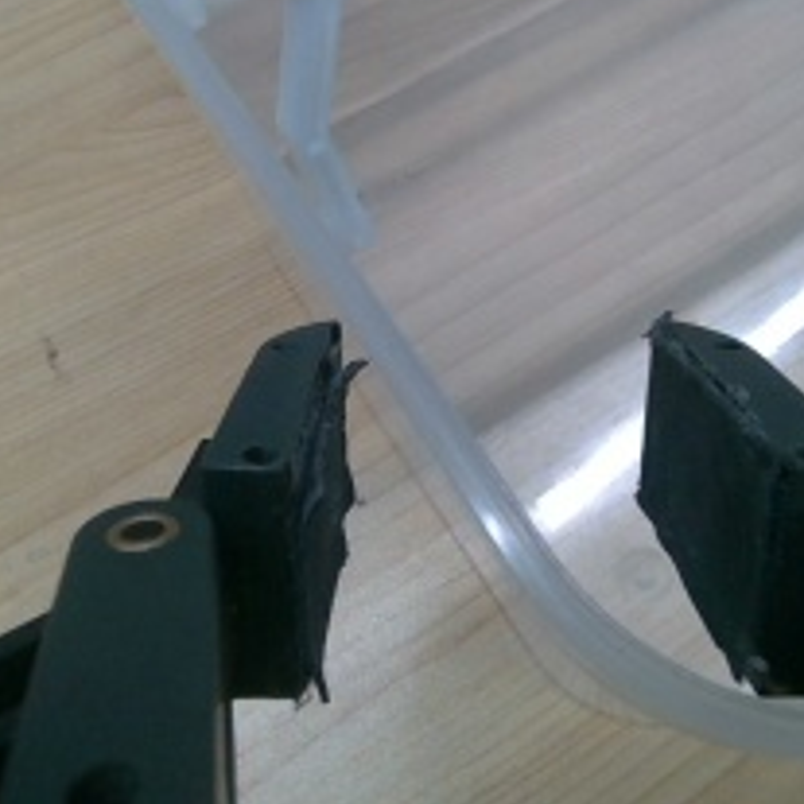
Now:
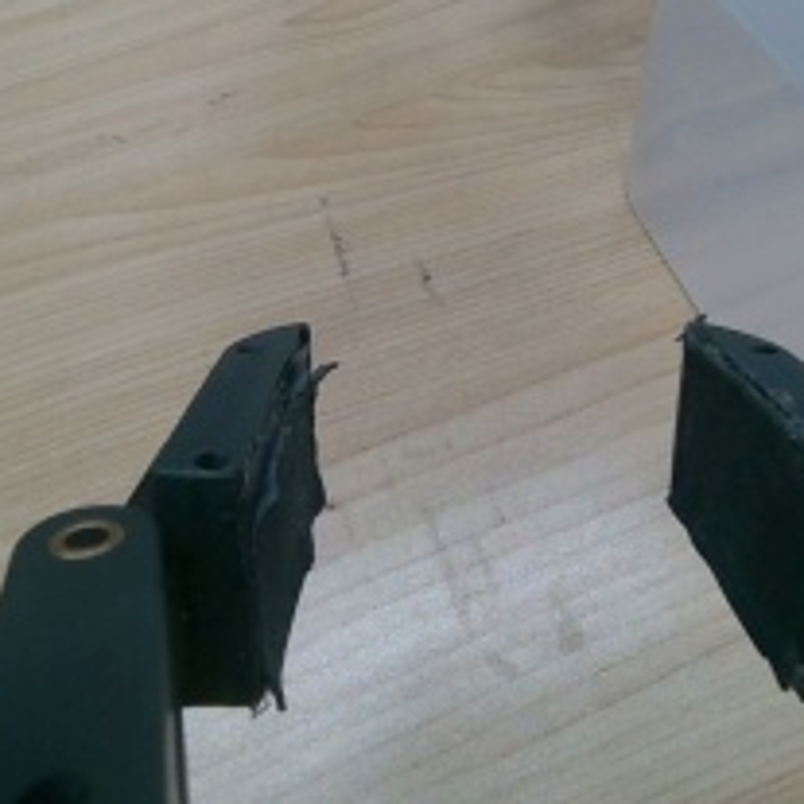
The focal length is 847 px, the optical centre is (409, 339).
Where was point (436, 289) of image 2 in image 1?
[63, 365]
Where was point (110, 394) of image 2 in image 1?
out of view
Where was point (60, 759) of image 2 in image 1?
on the gripper
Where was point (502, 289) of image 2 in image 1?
[132, 354]
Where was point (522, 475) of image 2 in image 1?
hidden
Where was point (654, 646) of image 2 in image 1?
[286, 723]
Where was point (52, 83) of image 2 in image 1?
out of view
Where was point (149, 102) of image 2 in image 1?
out of view
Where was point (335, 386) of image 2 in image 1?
out of view
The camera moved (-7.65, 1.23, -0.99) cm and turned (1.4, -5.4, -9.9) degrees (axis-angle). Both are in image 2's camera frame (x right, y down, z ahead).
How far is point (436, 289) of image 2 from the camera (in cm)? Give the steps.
In image 1: (63, 365)
Lens distortion: small
Without the rotation = (63, 365) rotated by (-1.4, 5.4, 9.9) degrees = (151, 333)
Parallax in x = 151 - 436 = -285 px
Pixels from centre = 151 - 409 = -258 px
Depth = (focal length * move right - pixels from centre * move ahead) / parallax = (847 * (-7.65) - (-258) * (-0.99)) / (-285) = (-6479.55 - 255.42) / (-285) = -6734.97 / (-285) = 23.6 cm
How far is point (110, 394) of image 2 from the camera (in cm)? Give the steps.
In image 1: out of view, so can't triangulate
Estimated depth ≈ 22.8 cm
